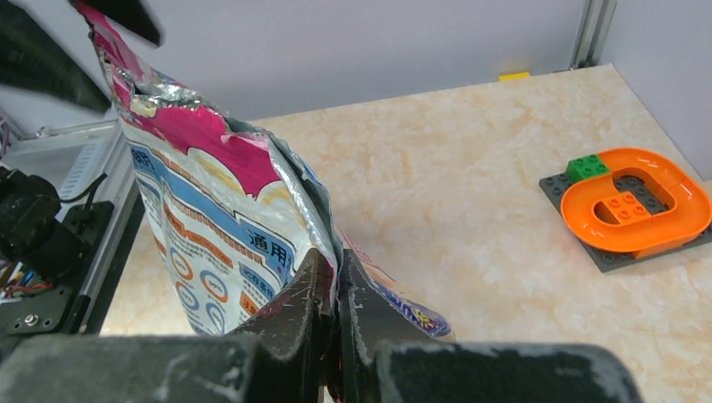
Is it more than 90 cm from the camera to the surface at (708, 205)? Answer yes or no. No
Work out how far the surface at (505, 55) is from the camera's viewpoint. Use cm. Approximately 67.8 cm
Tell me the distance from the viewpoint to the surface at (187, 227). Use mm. Approximately 213 mm
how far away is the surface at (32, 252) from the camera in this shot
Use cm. Approximately 47.2 cm
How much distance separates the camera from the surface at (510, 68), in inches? Approximately 27.4 in
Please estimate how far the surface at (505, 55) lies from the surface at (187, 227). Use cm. Approximately 62.6 cm
